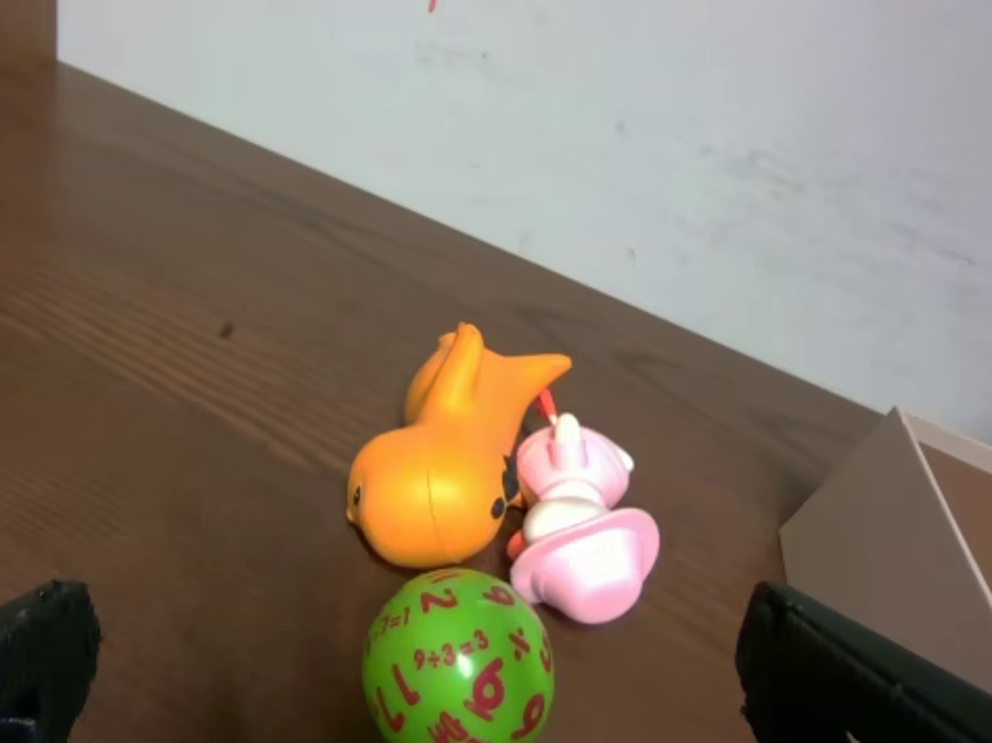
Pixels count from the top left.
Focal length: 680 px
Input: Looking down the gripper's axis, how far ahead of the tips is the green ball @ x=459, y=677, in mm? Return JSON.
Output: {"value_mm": 78}
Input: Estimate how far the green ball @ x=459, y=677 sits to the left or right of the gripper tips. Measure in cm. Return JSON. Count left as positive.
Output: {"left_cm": -1.7}
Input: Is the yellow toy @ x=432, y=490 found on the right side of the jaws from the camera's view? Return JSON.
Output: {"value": true}
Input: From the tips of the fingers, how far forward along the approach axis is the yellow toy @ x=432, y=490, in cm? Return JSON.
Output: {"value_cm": 15.6}
